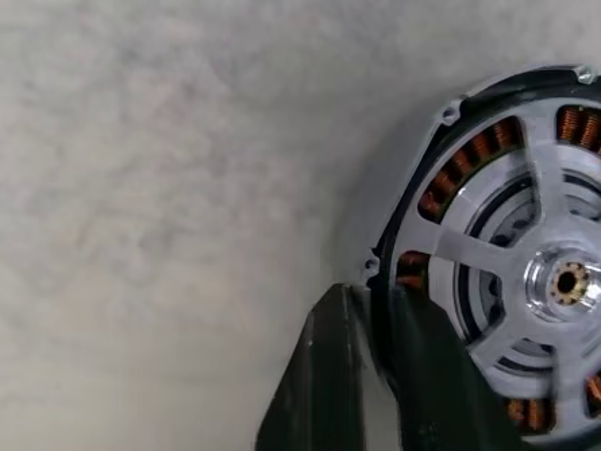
Is the point at x=276, y=401 set back farther from the camera than the motor housing at x=557, y=266? Return a boolean. False
What's the distance to the point at x=540, y=22 from the camera position (millimeters)? Leave out the unit. 136
From where this photo was taken, how far away is the point at x=160, y=315 (millimeters)? Leave out the unit. 116
i need the depth for the point at x=241, y=276
Use millimeters. Leave out the unit. 120
How far does the camera sit from the point at x=289, y=64 (millimeters)? Leave out the unit. 118
Please report the distance between the lens and the point at x=68, y=265. Use millimeters. Leave out the unit. 110
How far off is the motor housing at x=557, y=266 from the point at x=289, y=64 (millimeters)? Leave out the unit. 69
